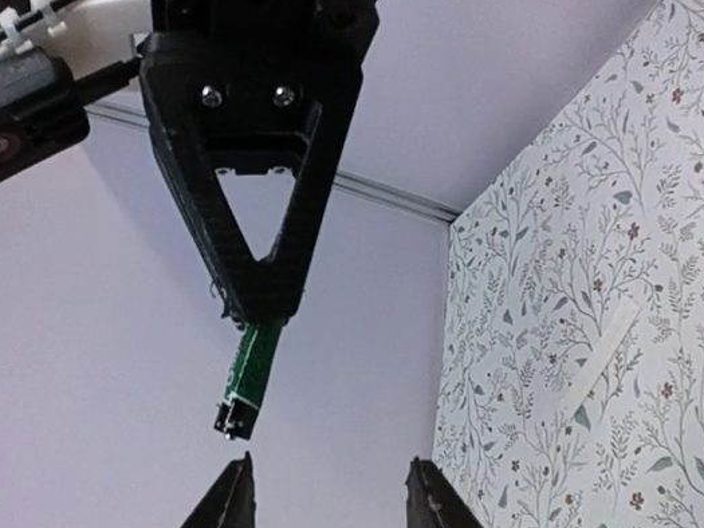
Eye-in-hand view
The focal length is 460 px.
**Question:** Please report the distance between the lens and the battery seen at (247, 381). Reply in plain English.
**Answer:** In camera coordinates, the battery seen at (247, 381) has a depth of 11.2 cm.

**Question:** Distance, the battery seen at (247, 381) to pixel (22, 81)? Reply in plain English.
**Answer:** The real-world distance between the battery seen at (247, 381) and pixel (22, 81) is approximately 11.1 cm.

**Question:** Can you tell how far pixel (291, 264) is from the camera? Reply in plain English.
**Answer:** Pixel (291, 264) appears at a camera distance of 12.0 cm.

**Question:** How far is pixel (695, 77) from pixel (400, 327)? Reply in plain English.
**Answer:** distance from pixel (695, 77) to pixel (400, 327) is roughly 63.0 cm

